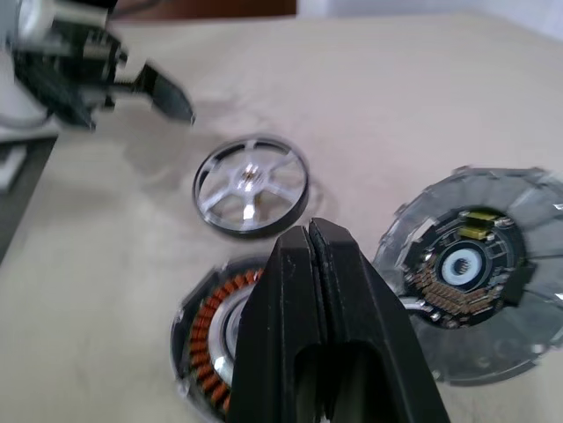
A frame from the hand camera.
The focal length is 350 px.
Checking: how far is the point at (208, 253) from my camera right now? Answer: 23.6 cm from the camera.
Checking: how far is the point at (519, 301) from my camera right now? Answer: 11.6 cm from the camera.
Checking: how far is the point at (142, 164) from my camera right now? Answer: 31.3 cm from the camera.
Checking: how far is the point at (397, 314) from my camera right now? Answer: 6.6 cm from the camera.
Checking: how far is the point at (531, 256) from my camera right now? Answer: 11.9 cm from the camera.
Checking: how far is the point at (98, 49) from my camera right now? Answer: 25.4 cm from the camera.
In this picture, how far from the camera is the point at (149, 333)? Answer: Estimated at 19.4 cm.
